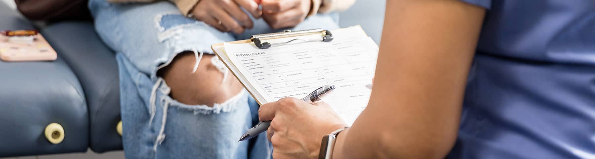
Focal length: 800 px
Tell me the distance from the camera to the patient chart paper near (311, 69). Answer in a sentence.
From the viewpoint of this photo, the patient chart paper near (311, 69) is 111.6 cm away.
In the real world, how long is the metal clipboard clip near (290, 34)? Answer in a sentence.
The true length of the metal clipboard clip near (290, 34), not its pixel size, is 12.2 cm.
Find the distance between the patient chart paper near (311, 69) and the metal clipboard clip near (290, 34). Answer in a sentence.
From the patient chart paper near (311, 69) to the metal clipboard clip near (290, 34) it is 9.7 cm.
